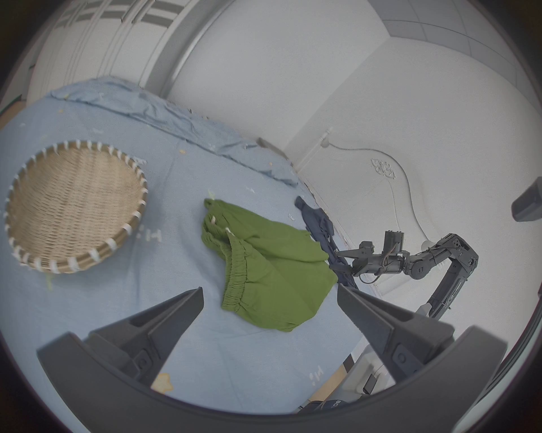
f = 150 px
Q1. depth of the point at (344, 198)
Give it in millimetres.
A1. Approximately 1043 mm.

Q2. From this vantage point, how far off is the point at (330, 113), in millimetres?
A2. Approximately 1336 mm.

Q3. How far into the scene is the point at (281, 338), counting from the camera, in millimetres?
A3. Approximately 248 mm.

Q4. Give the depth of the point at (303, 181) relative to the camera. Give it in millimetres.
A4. Approximately 1402 mm.

